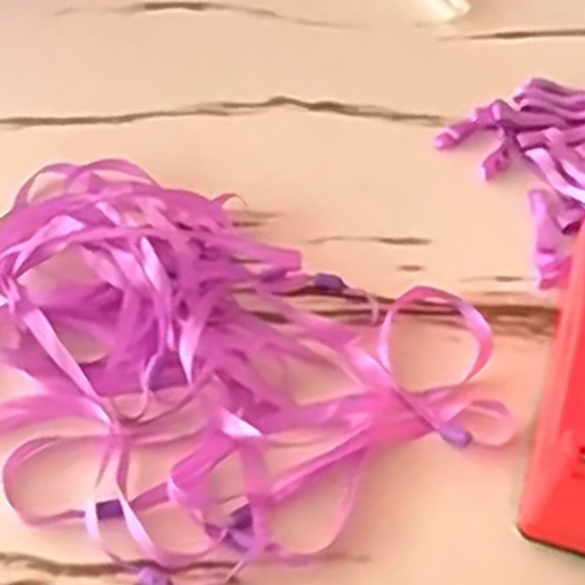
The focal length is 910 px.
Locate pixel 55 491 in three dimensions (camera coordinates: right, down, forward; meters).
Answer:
(-0.112, 0.094, 0.437)

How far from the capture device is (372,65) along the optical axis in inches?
27.51

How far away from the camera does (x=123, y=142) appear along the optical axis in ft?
2.03

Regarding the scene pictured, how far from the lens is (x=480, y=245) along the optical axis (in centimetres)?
54.1

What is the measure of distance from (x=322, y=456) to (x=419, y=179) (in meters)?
0.21

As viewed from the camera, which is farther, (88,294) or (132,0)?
(132,0)

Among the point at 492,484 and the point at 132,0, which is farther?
the point at 132,0

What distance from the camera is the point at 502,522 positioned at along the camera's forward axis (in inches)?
16.78

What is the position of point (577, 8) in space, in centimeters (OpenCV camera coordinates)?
(22.7, -22.5, 71.9)

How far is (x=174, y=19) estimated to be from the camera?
2.431 feet

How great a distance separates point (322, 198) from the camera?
575mm

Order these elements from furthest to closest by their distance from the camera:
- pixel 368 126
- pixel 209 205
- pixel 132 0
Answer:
pixel 132 0 → pixel 368 126 → pixel 209 205

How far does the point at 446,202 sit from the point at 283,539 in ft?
0.80

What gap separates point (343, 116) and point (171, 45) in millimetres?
190

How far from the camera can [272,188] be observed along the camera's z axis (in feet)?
1.91

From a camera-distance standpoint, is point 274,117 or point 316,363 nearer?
point 316,363

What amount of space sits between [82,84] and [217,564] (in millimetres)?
462

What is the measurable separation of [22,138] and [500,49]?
0.36 meters

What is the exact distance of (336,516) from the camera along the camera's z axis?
424 millimetres

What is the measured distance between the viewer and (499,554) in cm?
41.6

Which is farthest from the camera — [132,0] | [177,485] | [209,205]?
[132,0]

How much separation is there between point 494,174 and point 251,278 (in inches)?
6.76

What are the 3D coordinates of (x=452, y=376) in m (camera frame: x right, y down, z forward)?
(0.082, 0.043, 0.478)
